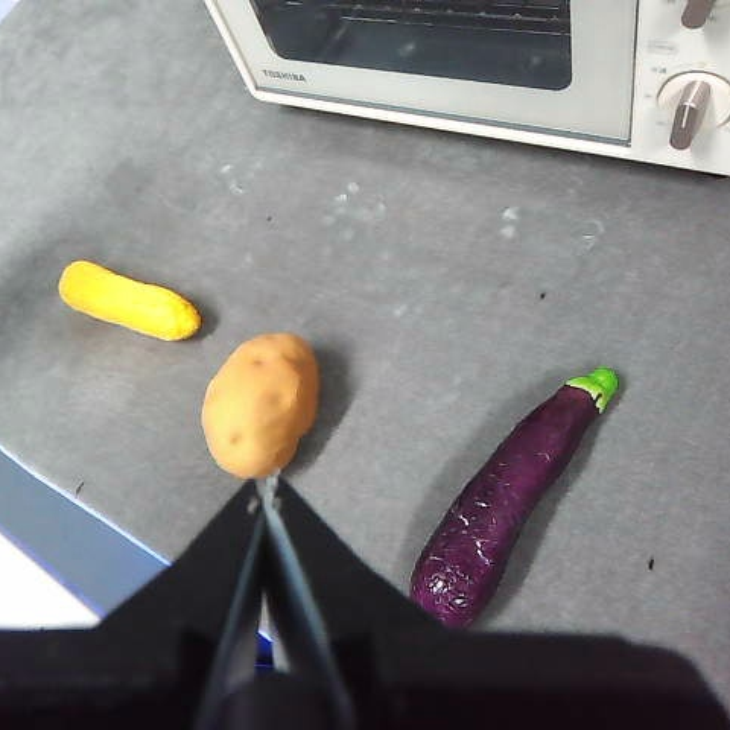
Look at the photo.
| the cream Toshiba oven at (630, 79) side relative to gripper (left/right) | right |
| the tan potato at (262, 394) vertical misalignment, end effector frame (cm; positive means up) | -9 |
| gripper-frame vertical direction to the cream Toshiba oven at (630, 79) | up |
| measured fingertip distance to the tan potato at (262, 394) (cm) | 26 |
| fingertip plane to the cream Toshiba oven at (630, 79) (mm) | 278 |
